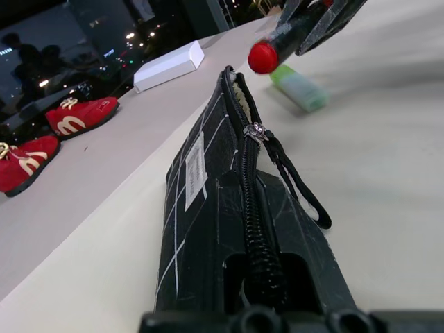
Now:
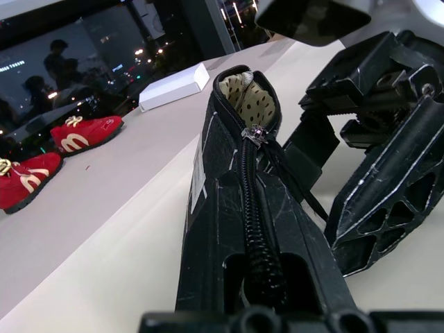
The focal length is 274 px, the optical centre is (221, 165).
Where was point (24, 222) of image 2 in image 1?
[26, 203]
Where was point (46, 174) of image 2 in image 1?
[45, 157]
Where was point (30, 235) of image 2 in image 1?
[33, 214]
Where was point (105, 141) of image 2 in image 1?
[102, 122]
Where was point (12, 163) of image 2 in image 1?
[10, 146]
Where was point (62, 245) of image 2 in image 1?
[67, 220]
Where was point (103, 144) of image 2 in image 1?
[99, 126]
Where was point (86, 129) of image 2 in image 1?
[82, 111]
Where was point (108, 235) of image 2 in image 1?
[112, 207]
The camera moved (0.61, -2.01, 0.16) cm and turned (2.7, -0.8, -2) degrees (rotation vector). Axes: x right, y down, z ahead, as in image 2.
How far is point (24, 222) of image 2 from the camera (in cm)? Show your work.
Match in image 1: (26, 203)
Lens distortion: small
Without the rotation = (26, 203) rotated by (-2.7, 0.8, 2) degrees = (29, 209)
Parallax in y = 209 - 222 = -13 px
Pixels from centre = 209 - 165 = 44 px
Depth = (focal length * move down - pixels from centre * move ahead) / parallax = (274 * (-2.01) - 44 * 0.16) / (-13) = (-550.74 - 7.04) / (-13) = -557.78 / (-13) = 42.9 cm
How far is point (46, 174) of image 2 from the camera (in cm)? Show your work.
Match in image 1: (45, 157)
Lens distortion: small
Without the rotation = (45, 157) rotated by (-2.7, 0.8, 2) degrees = (51, 164)
Parallax in y = 164 - 174 = -10 px
Pixels from centre = 164 - 165 = -1 px
Depth = (focal length * move down - pixels from centre * move ahead) / parallax = (274 * (-2.01) - (-1) * 0.16) / (-10) = (-550.74 - (-0.16)) / (-10) = -550.58 / (-10) = 55.1 cm
